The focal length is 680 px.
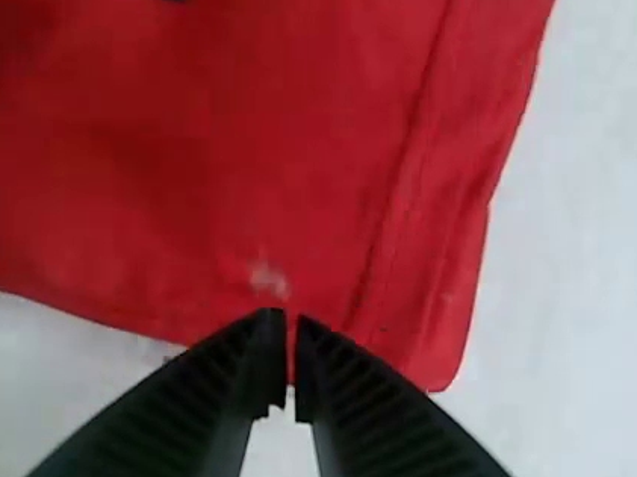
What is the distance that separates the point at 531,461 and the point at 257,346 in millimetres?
129

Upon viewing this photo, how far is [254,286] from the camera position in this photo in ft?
0.62

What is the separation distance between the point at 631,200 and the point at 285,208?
104 millimetres

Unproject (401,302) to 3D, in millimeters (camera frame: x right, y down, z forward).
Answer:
(24, 18, 195)

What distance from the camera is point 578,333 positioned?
0.21 m

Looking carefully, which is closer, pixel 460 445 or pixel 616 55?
pixel 460 445

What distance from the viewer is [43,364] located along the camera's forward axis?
0.20 m

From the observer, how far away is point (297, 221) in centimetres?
19.0

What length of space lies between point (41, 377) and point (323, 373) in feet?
0.40

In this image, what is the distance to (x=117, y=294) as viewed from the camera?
0.18m

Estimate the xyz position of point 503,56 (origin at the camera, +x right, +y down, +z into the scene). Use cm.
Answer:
(5.2, -5.2, 19.4)

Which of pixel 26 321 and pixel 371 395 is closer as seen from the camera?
pixel 371 395

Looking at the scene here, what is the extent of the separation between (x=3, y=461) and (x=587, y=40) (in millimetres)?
212

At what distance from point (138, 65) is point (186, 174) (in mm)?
31

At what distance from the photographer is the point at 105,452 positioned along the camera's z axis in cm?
9.0

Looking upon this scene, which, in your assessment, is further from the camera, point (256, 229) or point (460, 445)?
point (256, 229)

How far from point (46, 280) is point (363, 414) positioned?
114mm

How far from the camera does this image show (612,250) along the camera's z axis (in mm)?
205

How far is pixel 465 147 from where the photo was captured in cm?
19.4

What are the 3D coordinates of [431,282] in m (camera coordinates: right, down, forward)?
(0.032, 0.013, 0.195)

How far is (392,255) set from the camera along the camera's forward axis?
0.19 m
